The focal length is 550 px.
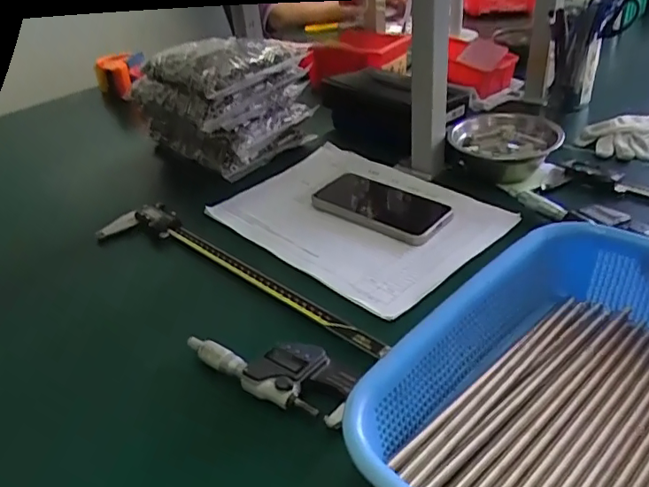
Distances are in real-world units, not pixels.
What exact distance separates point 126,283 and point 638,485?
501 millimetres

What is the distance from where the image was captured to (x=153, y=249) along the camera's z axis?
0.61 metres

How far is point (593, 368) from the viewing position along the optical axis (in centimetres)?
39.8

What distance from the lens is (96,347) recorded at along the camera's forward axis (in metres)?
0.59

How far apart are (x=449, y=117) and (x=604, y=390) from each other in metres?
0.40

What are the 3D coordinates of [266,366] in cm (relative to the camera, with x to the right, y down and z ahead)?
(-4.4, 9.3, 41.4)

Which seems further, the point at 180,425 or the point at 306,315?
the point at 306,315

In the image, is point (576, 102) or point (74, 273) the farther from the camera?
point (576, 102)

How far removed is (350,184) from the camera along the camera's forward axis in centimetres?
64.9

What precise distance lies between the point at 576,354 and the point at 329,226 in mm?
281

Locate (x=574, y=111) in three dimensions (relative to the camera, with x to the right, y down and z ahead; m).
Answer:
(0.369, -0.196, 0.810)

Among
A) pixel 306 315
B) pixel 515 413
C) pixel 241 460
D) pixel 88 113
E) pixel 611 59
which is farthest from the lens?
pixel 611 59

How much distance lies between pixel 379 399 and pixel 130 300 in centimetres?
35.5

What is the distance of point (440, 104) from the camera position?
2.051ft

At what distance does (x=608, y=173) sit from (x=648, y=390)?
0.32 m

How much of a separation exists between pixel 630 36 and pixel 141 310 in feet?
4.14

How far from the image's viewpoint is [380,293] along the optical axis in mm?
504

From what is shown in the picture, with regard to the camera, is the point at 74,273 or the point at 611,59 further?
the point at 611,59

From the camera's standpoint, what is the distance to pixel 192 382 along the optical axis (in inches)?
18.18

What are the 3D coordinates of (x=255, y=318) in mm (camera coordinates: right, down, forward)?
(-63, 69, 502)

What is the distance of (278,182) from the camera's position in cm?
67.9

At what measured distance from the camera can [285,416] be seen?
0.40 m

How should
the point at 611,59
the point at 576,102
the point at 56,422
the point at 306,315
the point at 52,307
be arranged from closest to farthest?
the point at 306,315 → the point at 56,422 → the point at 52,307 → the point at 576,102 → the point at 611,59
